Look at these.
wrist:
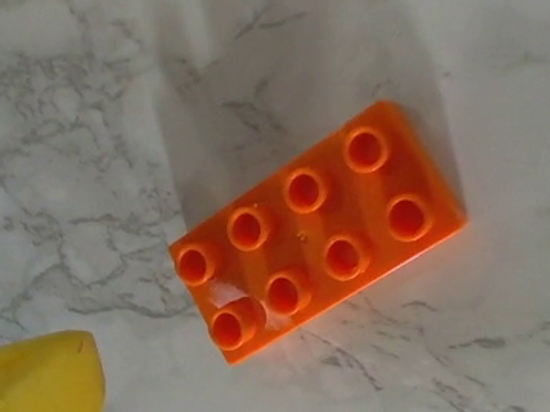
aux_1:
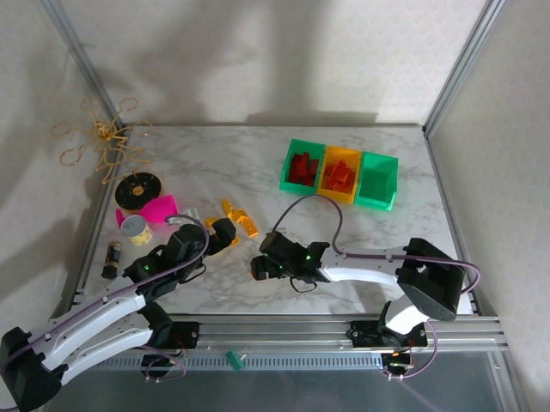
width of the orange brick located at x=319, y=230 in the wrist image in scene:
3 cm
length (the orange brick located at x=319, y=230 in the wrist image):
6 cm
